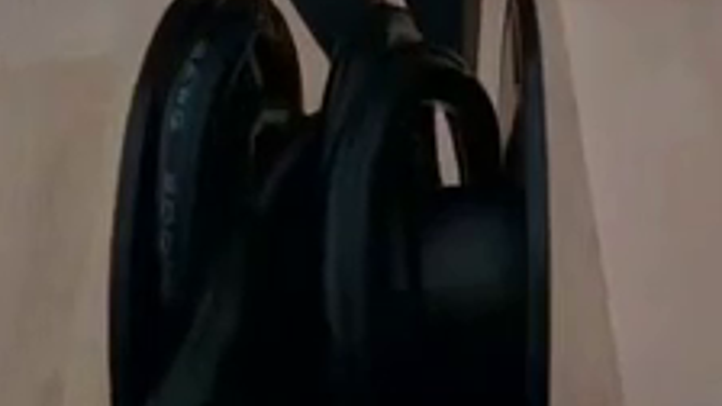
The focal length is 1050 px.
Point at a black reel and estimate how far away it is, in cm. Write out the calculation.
Position in the image: (391, 362)
Edge pixels: (111, 309), (546, 309)
Size in pixels = 546 - 111 = 435 px
Actual size ≈ 4.4 cm
Distance = focal length · actual size / size in pixels = 1050 · 4.4 / 435 = 10.6 cm
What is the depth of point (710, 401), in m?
0.230
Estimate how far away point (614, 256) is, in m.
0.252
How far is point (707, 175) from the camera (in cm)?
26.3
